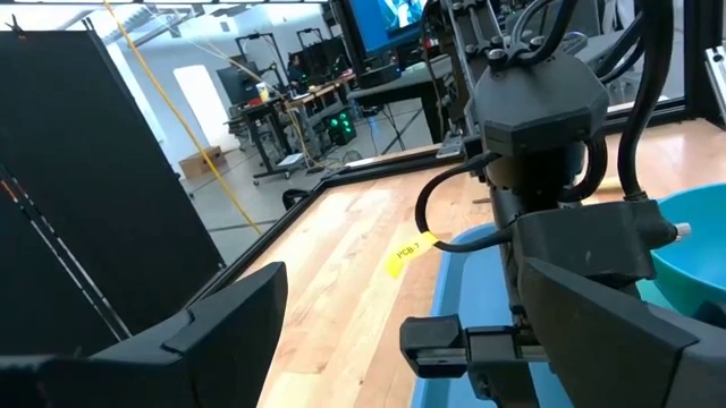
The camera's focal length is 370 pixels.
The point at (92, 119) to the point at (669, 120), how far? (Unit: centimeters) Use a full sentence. The point at (92, 119) and the point at (669, 120) sit about 243.7 centimeters from each other.
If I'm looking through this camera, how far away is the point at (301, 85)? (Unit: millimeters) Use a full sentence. The distance from the camera to the point at (301, 85) is 4683 millimeters.
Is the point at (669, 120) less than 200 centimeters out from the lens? yes
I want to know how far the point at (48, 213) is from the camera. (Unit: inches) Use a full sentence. The point at (48, 213) lies at roughly 66.8 inches from the camera.
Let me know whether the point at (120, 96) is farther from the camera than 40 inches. yes
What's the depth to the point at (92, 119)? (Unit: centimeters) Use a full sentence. Seen from the camera, the point at (92, 119) lies at a depth of 197.3 centimeters.
